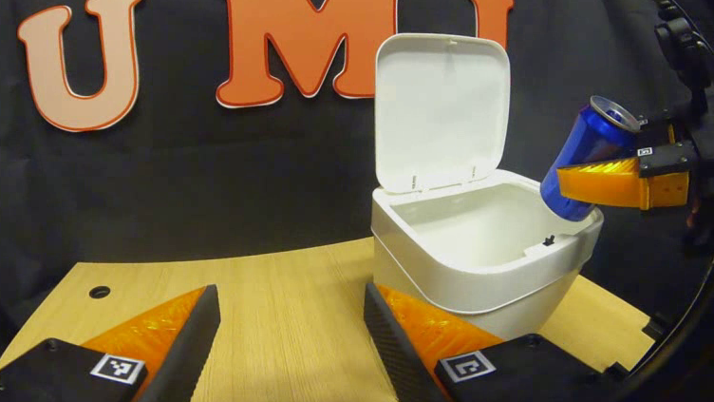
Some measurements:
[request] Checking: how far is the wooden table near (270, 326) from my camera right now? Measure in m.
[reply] 0.460 m
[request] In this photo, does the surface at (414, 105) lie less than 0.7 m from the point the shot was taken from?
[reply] yes
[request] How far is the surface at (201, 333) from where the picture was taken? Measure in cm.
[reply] 10.5 cm
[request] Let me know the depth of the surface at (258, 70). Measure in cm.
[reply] 43.8 cm
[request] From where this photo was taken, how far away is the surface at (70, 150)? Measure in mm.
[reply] 371 mm
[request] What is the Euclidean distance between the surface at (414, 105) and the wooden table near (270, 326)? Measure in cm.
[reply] 43.7 cm
